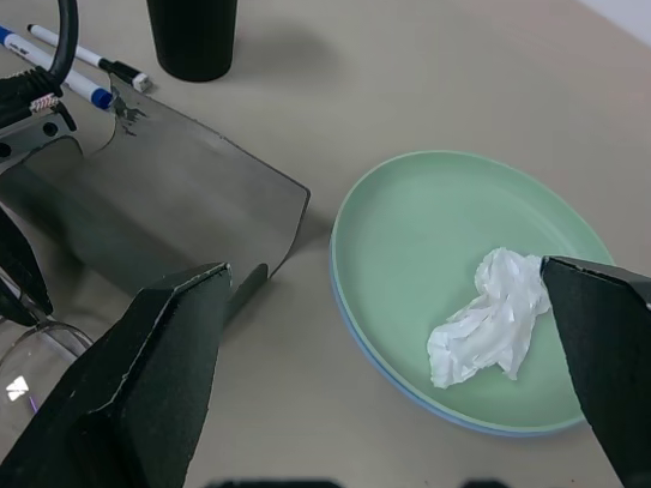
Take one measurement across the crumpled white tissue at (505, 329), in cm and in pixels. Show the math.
True span ≈ 4.4 cm
Edge pixels: (461, 308), (530, 342)
Apparent span = sqrt((530 - 461)^2 + (342 - 308)^2) = 77 px
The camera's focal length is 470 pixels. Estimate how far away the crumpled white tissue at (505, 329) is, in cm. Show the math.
Depth = focal length * true span / apparent span = 470 * 4.4 / 77 = 26.9 cm
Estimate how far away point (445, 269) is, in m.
0.307
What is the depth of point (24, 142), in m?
0.250
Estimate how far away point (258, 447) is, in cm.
23.0
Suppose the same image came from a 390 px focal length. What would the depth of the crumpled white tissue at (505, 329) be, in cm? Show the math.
Depth = focal length * true span / apparent span = 390 * 4.4 / 77 = 22.3 cm
